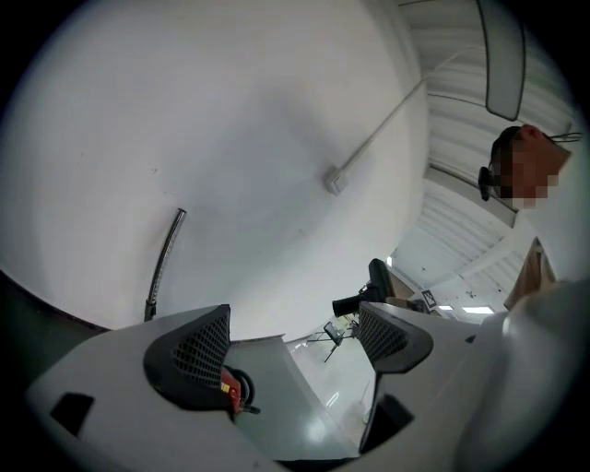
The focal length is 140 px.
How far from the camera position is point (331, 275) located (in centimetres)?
109.3

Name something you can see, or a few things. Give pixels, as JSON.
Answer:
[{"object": "thin wand", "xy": [162, 264]}]

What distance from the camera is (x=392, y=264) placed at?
179.49 inches

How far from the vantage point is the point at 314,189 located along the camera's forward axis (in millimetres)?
560

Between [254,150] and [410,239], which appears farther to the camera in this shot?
[410,239]

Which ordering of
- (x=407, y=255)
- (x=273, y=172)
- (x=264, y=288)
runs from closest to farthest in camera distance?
(x=273, y=172) → (x=264, y=288) → (x=407, y=255)

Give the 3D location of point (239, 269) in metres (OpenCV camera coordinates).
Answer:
(-0.243, 0.145, 0.579)

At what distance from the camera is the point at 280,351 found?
1.181m

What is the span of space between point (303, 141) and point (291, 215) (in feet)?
0.930

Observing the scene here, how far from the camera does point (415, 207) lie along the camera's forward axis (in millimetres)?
1541

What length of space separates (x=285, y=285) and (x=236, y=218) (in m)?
0.537

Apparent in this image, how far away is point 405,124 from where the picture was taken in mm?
615

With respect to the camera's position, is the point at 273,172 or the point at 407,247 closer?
the point at 273,172

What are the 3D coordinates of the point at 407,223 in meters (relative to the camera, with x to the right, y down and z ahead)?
(1.623, -0.188, 1.676)

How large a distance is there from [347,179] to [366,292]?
474mm

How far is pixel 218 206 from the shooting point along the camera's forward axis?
0.402 metres

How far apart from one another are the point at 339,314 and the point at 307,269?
57.6 centimetres

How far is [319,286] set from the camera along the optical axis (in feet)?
3.574
